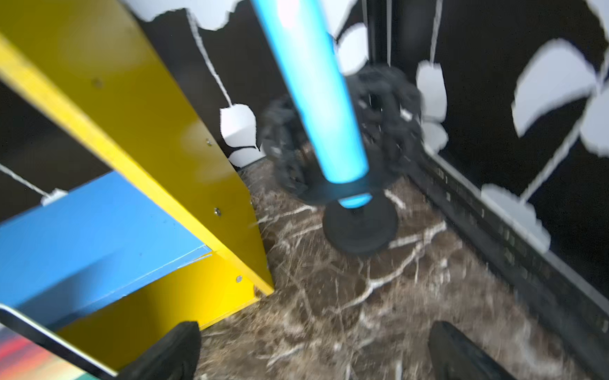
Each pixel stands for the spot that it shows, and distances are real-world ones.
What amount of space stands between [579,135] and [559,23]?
3.96 inches

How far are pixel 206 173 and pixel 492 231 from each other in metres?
0.377

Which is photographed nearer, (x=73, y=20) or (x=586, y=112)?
(x=73, y=20)

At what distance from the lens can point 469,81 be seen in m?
0.316

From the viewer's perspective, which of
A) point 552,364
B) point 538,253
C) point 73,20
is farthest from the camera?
point 538,253

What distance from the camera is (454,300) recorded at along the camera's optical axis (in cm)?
26.1

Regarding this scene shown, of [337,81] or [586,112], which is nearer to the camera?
[337,81]

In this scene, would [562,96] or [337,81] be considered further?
[562,96]

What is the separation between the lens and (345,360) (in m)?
0.256

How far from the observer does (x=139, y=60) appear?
226 mm

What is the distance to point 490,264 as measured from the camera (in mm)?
275

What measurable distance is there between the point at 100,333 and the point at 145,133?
34.7 centimetres

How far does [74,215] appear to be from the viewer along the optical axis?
1.038ft

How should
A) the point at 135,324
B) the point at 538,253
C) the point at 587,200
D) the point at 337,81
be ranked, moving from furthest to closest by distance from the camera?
the point at 135,324 → the point at 538,253 → the point at 587,200 → the point at 337,81

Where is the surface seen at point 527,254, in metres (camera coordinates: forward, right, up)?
(0.286, 0.283, -0.077)

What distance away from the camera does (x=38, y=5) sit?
135mm

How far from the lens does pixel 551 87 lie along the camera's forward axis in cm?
23.2

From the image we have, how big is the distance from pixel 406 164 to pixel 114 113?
186 millimetres

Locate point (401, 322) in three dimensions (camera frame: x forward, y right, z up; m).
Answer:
(0.263, 0.111, -0.143)

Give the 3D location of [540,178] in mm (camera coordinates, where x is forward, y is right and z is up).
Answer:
(275, 285, 13)

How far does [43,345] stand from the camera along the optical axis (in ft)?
0.602

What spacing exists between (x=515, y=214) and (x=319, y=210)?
283 mm

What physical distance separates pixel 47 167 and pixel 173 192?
15.97 inches
